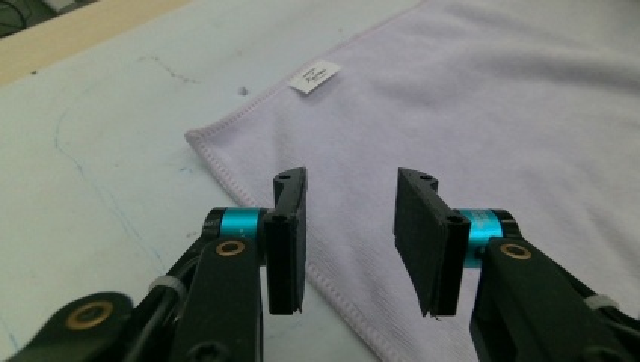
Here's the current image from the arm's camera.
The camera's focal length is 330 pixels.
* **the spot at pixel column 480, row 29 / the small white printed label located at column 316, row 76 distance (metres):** 0.135
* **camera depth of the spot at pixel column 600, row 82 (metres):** 0.218
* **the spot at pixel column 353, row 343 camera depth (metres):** 0.127
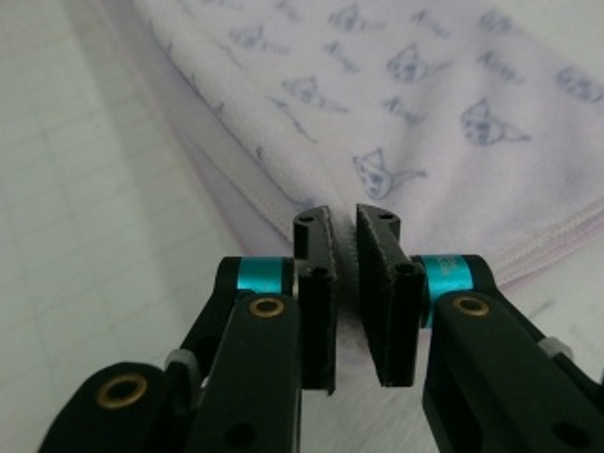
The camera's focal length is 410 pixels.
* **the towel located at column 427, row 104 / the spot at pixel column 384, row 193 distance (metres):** 0.061
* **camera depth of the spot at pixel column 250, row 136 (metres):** 0.172
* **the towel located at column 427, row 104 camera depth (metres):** 0.202
